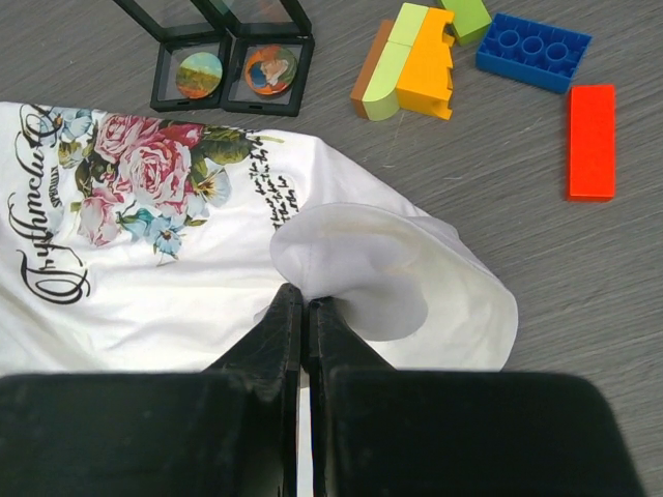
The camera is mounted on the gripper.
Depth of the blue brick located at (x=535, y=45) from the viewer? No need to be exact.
12 inches
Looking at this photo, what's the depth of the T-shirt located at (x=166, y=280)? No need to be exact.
14 inches
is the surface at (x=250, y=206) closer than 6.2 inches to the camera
no
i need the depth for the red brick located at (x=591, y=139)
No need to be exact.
11 inches
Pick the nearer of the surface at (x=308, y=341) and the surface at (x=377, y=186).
the surface at (x=308, y=341)
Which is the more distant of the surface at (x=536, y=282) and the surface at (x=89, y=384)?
the surface at (x=536, y=282)
